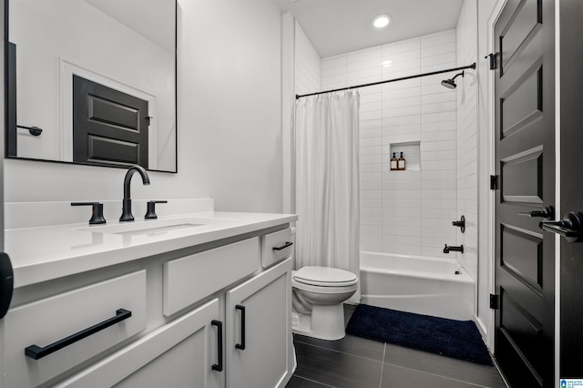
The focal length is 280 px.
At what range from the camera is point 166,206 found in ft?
4.39

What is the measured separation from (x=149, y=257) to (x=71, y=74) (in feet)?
2.61

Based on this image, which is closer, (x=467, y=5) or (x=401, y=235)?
(x=467, y=5)

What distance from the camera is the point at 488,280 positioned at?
174 centimetres

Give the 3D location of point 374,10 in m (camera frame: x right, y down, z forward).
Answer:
(0.75, -1.64, 2.53)

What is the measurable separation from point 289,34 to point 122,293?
2.56 meters

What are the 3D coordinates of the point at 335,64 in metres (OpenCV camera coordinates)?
(0.53, -1.55, 3.37)

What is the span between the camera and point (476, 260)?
2031mm

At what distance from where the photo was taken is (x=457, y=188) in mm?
2756

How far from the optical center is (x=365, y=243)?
3.20 meters

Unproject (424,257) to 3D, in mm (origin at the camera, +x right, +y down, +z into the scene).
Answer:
(1358, 649, 2891)

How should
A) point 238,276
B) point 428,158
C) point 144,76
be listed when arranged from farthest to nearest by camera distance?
point 428,158, point 144,76, point 238,276

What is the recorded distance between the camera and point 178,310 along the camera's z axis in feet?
2.44

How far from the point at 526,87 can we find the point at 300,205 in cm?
166

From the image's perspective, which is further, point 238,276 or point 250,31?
point 250,31

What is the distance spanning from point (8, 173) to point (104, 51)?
580mm

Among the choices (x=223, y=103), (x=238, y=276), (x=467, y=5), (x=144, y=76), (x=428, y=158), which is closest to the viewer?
(x=238, y=276)

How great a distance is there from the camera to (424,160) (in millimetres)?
2943

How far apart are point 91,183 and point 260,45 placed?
168cm

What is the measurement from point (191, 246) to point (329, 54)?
3.20 m

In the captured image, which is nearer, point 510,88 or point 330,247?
point 510,88

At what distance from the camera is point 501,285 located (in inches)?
61.7

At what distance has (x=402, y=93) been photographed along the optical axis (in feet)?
9.92
